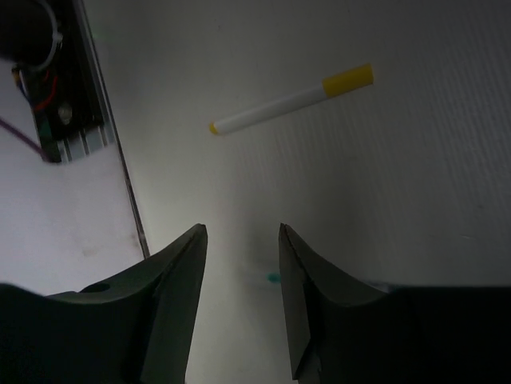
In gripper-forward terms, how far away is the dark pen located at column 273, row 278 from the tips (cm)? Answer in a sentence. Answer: Counting only the direction the gripper points, the dark pen located at column 273, row 278 is ahead of the jaw tips by 2.2 centimeters.
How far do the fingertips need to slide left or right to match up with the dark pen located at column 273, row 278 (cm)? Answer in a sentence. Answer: The left/right gap between the gripper fingers and the dark pen located at column 273, row 278 measures 2.0 centimeters right.
